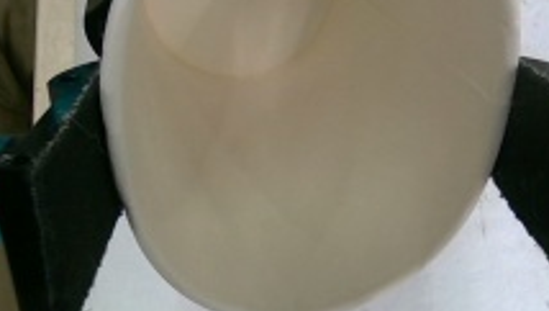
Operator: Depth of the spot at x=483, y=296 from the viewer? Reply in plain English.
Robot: The distance from the camera to the spot at x=483, y=296 comes out to 23.1 cm.
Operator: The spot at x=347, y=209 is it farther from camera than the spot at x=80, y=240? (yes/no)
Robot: yes
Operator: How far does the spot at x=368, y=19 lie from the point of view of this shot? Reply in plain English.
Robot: The z-distance from the camera to the spot at x=368, y=19 is 13.0 cm.
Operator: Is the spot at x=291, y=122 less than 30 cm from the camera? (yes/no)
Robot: yes
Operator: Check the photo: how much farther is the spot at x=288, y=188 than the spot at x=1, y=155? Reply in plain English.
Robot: The spot at x=288, y=188 sits deeper in the scene than the spot at x=1, y=155, by 5.0 cm.
